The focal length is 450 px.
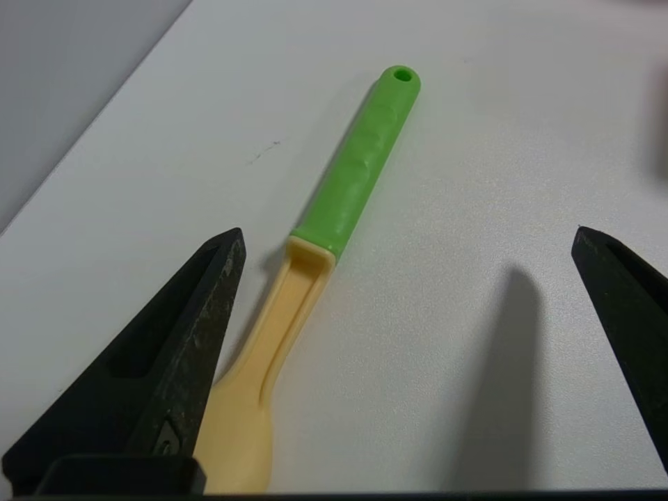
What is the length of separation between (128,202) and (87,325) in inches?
1.48

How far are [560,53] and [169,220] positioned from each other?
0.155m

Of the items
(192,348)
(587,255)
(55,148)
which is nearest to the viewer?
(192,348)

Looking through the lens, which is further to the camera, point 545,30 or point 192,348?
point 545,30

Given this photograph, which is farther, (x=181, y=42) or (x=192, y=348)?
(x=181, y=42)

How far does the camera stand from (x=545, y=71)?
0.162m

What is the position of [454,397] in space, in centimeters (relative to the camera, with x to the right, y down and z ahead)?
(3.4, 4.1, 12.4)

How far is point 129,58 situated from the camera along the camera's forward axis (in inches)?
6.36

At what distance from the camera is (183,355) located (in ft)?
0.263

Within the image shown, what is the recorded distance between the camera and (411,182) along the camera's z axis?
0.477ft

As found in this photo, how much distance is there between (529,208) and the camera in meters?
0.143

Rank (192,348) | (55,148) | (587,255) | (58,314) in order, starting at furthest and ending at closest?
(55,148) → (58,314) → (587,255) → (192,348)

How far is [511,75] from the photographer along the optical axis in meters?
0.161

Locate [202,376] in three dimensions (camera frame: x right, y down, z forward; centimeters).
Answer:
(-2.5, 2.4, 9.0)

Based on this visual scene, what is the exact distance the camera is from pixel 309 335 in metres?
0.129

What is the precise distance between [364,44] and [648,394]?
0.141m

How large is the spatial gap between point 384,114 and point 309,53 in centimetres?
4.0

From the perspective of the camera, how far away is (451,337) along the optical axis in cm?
12.9

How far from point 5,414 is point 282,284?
0.077m

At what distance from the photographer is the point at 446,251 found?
5.43 inches

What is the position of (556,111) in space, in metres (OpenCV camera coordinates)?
(0.081, -0.051, 0.157)

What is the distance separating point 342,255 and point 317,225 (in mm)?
14

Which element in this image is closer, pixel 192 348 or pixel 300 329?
pixel 192 348
